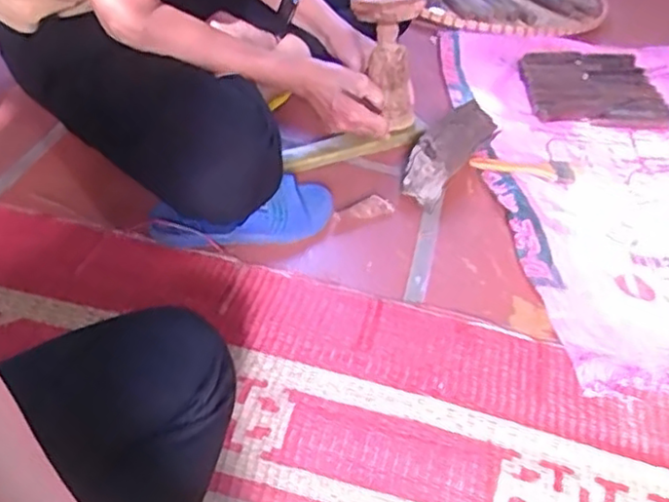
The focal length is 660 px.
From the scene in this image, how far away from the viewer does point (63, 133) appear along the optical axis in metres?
0.868

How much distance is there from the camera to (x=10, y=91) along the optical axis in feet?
3.016

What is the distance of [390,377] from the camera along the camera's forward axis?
2.139 ft

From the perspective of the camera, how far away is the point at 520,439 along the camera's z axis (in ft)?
2.028

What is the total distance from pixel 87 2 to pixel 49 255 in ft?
1.021

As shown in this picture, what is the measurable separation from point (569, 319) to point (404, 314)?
178mm

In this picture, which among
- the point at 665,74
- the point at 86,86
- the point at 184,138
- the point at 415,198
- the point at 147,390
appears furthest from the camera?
the point at 665,74

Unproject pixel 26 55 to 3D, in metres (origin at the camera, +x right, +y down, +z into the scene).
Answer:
(-0.386, -0.245, 0.821)

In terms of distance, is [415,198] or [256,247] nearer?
[256,247]

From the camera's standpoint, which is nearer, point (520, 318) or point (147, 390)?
point (147, 390)

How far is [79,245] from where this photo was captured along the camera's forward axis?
710 millimetres

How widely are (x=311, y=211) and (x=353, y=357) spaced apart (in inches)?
8.38

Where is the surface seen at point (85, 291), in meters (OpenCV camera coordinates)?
(-0.257, 0.042, 0.665)

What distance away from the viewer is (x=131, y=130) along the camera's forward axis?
29.65 inches

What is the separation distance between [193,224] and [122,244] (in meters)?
0.082

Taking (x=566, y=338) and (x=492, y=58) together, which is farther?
(x=492, y=58)

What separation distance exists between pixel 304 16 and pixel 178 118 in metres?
0.328

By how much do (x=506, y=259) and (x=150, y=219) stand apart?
42.1 centimetres

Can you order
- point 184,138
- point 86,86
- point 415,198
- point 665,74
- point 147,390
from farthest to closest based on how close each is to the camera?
point 665,74 → point 415,198 → point 86,86 → point 184,138 → point 147,390

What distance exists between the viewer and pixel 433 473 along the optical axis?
57.9 centimetres

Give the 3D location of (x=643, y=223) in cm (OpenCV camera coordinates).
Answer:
(38.6, -3.3, 87.3)

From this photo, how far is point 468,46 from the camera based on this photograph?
3.925 ft

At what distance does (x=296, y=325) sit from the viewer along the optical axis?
0.682 m
